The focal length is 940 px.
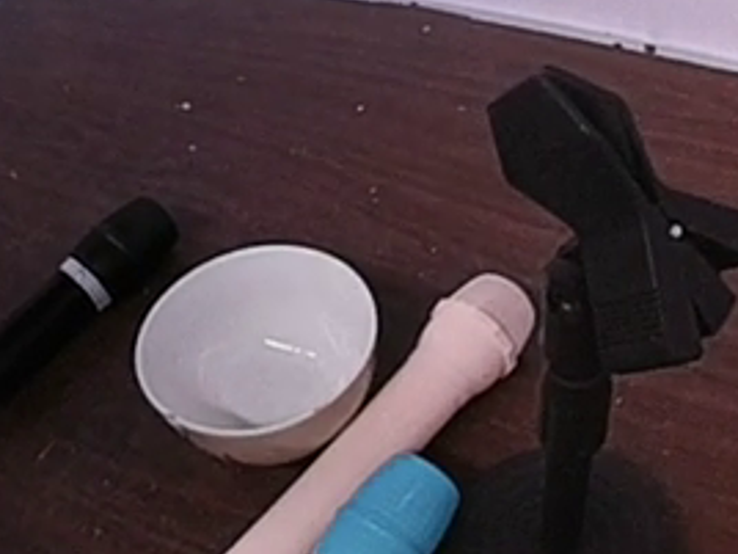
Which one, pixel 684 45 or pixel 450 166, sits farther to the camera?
pixel 684 45

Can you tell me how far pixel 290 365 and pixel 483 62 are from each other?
308mm

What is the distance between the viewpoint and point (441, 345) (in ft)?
1.46

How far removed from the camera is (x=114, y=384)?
511mm

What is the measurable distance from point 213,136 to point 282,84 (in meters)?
0.07

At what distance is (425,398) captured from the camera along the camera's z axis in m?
0.43

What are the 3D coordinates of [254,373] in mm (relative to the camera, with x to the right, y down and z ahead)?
(-59, 50, 482)

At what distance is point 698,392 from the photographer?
0.45 metres

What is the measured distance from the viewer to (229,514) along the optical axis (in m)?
0.44

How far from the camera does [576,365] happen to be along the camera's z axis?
0.28m

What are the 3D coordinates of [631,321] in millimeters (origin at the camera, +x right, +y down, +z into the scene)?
(64, 11, 222)

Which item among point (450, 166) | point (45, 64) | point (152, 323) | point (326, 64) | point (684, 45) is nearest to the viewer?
point (152, 323)

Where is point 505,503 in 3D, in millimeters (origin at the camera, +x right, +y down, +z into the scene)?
(61, 99, 404)

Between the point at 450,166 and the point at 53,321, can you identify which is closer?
the point at 53,321

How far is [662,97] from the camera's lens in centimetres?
61.4

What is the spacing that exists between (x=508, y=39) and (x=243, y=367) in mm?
353

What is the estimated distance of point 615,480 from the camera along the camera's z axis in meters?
0.41

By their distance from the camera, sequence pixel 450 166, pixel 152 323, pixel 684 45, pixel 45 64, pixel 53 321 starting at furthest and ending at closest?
pixel 45 64
pixel 684 45
pixel 450 166
pixel 53 321
pixel 152 323

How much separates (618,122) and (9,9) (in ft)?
2.73

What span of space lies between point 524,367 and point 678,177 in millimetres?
173

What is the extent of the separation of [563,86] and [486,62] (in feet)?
1.57

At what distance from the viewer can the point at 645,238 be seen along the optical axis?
216mm

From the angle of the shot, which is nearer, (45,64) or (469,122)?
(469,122)
